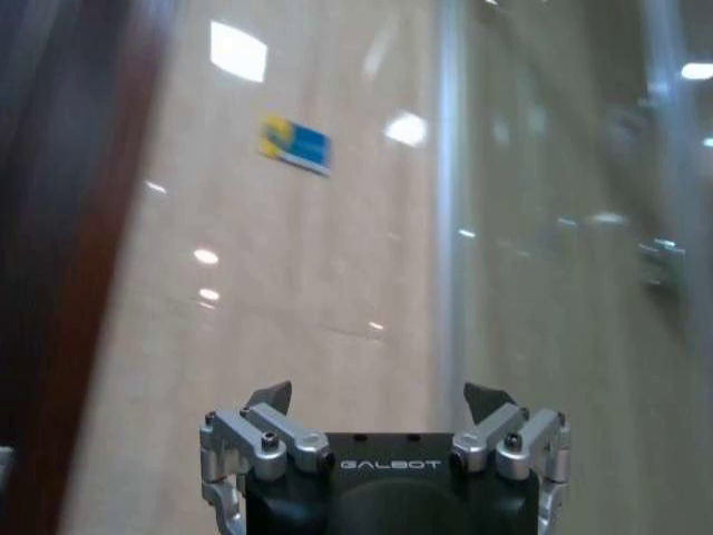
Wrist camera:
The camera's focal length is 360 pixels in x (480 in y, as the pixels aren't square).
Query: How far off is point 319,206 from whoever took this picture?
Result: Point 319,206 sits about 25.3 in away.
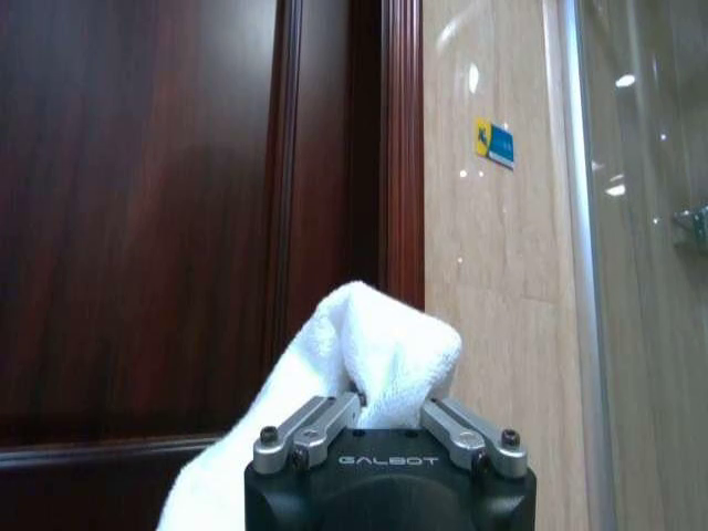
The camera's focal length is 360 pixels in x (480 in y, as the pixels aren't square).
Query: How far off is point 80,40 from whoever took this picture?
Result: Point 80,40 sits about 19.0 in away.
